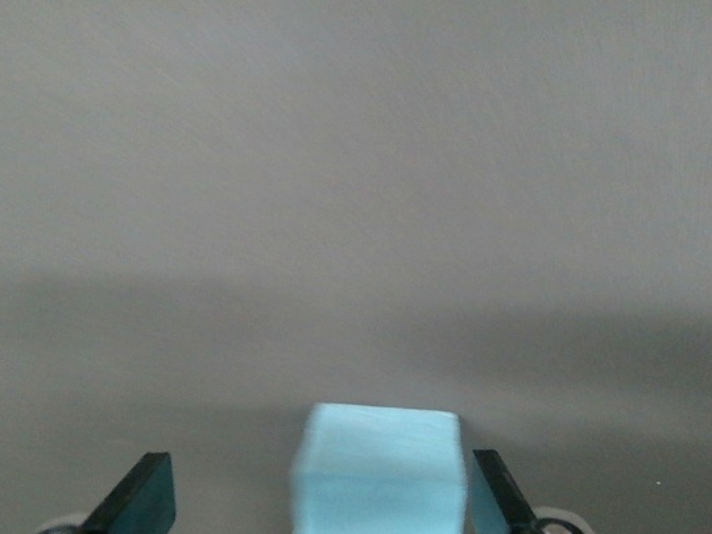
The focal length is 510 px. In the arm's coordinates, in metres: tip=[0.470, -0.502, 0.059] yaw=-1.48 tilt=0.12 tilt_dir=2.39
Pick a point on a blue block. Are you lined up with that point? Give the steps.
Blue block: pixel (376, 503)
Where the gripper would land: (346, 406)
Gap right in the picture ≈ 0.015 m
Gap up in the picture ≈ -0.017 m
Picture right, in the arm's axes = (cos(yaw), sin(yaw)) = (cos(-1.48), sin(-1.48)) = (0.091, -0.996)
Picture up, in the arm's axes = (-sin(yaw), cos(yaw)) = (0.996, 0.091)
Move = gap right × picture right + gap up × picture up = 0.015 × (0.091, -0.996) + (-0.017) × (0.996, 0.091) = (-0.016, -0.016) m
Goal = tip + move = (0.470, -0.502) + (-0.016, -0.016) = (0.454, -0.518) m
Distance to move = √((-0.016)² + (-0.016)²) = 0.023 m
Lined up (within 0.02 m)? 0.023 ≥ 0.02, so no
